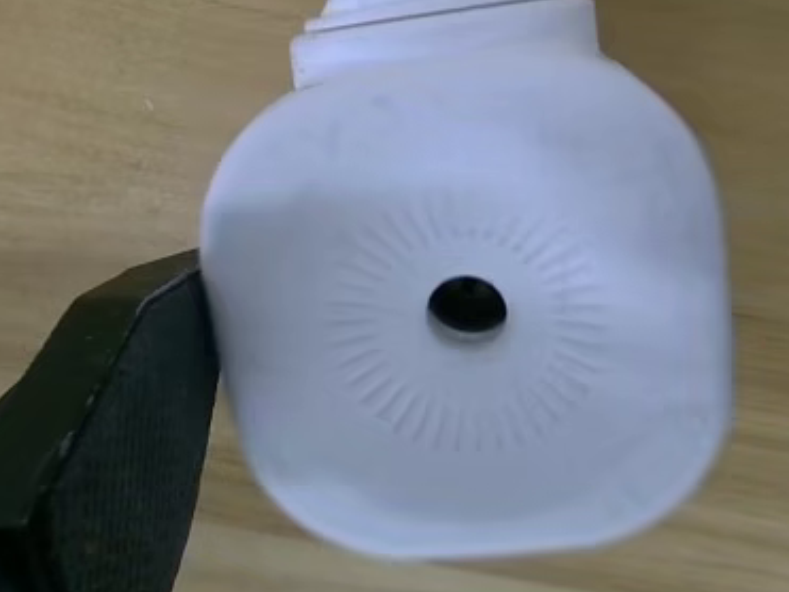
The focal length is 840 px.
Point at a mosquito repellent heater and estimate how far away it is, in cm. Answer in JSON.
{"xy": [464, 307], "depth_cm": 9.0}
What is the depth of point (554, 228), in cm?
8.5
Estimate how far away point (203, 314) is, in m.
0.093
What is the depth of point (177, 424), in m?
0.084
